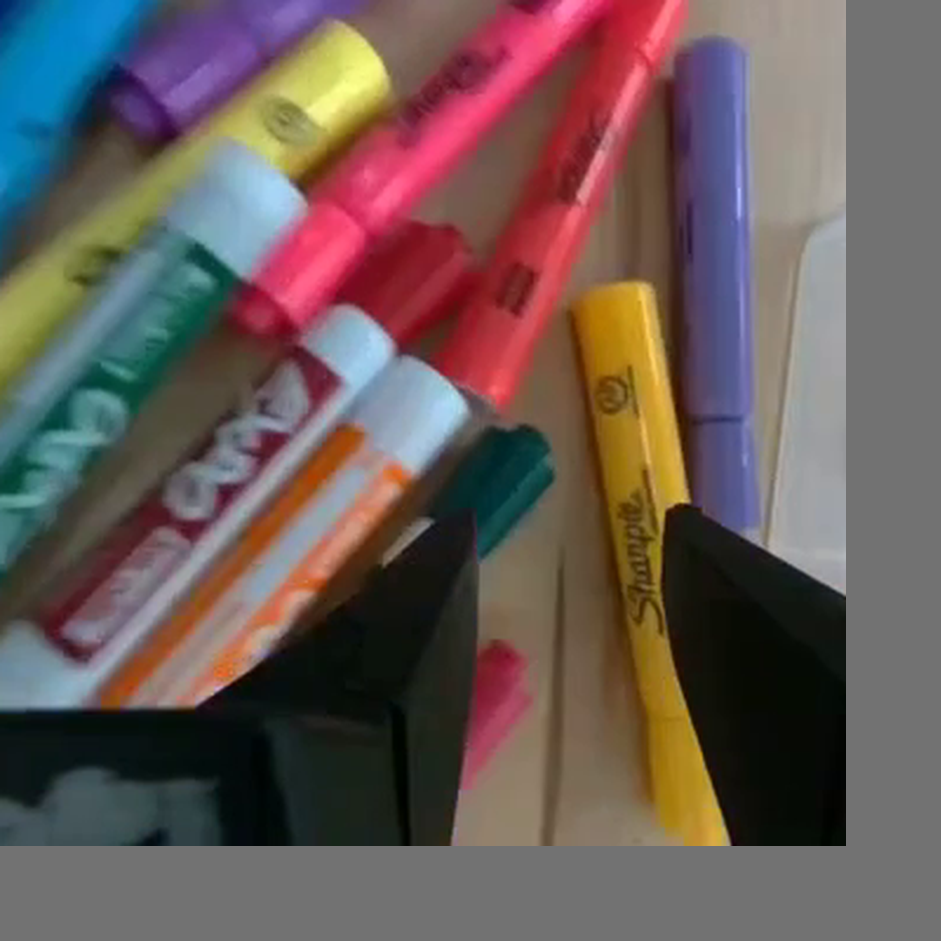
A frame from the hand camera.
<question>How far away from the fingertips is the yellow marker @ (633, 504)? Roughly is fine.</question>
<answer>6 cm.</answer>
